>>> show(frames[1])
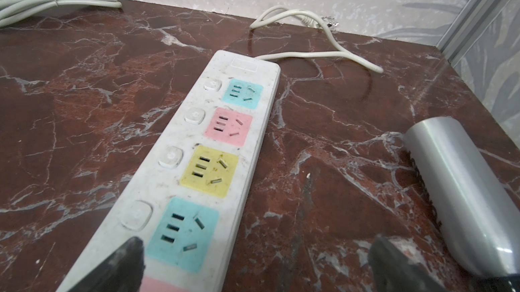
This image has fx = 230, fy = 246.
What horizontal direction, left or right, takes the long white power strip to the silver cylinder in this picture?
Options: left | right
right
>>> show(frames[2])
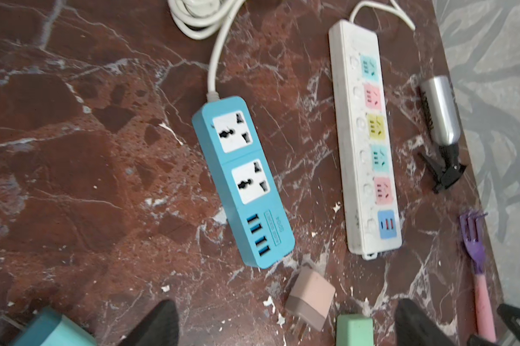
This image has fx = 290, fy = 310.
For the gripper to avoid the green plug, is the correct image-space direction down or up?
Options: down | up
up
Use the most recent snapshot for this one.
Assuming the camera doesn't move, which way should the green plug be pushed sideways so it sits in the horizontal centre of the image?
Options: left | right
left
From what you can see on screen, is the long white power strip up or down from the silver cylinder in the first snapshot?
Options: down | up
up
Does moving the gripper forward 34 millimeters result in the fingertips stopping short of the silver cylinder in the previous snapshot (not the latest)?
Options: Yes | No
Yes
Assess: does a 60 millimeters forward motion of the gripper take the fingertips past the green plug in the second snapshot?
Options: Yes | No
No
